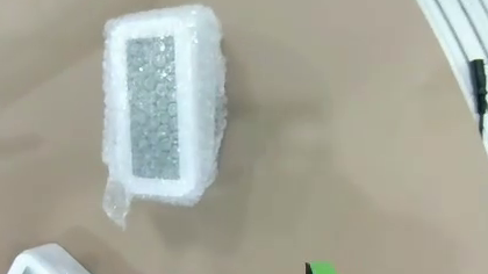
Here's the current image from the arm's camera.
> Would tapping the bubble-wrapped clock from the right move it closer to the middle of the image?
No.
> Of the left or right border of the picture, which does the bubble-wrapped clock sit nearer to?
Left.
